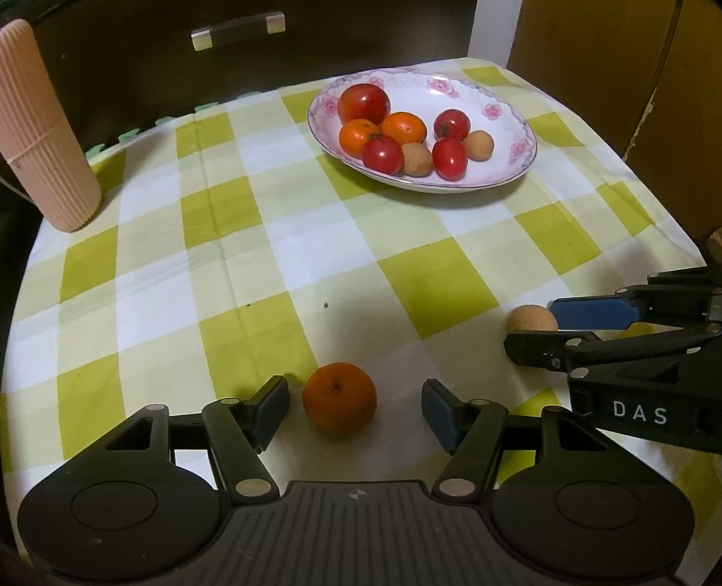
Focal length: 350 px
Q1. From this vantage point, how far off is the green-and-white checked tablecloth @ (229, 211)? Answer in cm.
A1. 22.4 cm

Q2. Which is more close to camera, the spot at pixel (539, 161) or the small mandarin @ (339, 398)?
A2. The small mandarin @ (339, 398)

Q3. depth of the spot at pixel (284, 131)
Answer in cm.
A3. 27.6 cm

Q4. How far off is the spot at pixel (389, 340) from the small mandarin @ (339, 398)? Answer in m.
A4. 0.053 m

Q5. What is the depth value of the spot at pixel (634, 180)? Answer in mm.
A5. 266 mm

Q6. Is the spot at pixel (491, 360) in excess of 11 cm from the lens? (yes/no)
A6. Yes

